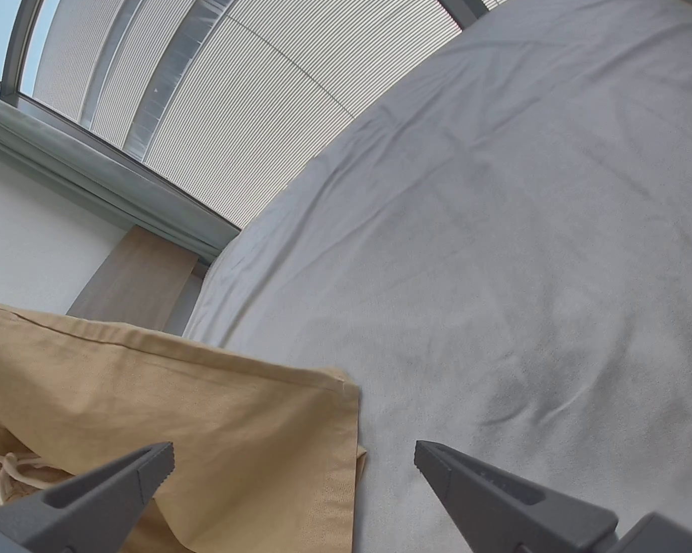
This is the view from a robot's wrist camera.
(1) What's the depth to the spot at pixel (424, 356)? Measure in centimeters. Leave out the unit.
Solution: 21
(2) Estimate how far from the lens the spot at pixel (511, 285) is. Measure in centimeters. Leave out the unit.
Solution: 19
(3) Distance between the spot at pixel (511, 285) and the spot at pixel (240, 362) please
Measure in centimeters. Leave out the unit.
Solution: 21
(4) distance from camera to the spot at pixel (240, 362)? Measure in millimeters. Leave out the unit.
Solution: 171
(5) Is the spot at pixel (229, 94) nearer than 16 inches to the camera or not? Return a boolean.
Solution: False
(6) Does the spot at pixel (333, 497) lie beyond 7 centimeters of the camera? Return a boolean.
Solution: True
